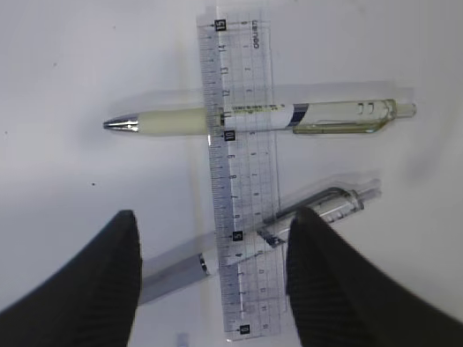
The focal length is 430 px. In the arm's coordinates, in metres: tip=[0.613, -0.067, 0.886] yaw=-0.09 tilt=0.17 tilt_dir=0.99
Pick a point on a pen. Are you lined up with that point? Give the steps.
Pen: pixel (364, 116)
Where the gripper would land: (193, 133)
Gap right in the picture ~ 0.082 m
Gap up in the picture ~ 0.007 m
Picture right, in the arm's axes = (cos(yaw), sin(yaw)) = (cos(-0.09), sin(-0.09)) = (0.996, -0.090)
Picture up, in the arm's axes = (-sin(yaw), cos(yaw)) = (0.090, 0.996)
Move = gap right * picture right + gap up * picture up = 0.082 * (0.996, -0.090) + 0.007 * (0.090, 0.996) = (0.082, 0.000) m
Goal = tip + move = (0.613, -0.067) + (0.082, 0.000) = (0.695, -0.067) m
Distance to move = sqrt(0.082**2 + 0.000**2) = 0.082 m
Lined up (within 0.02 m)? 0.082 >= 0.02, so no
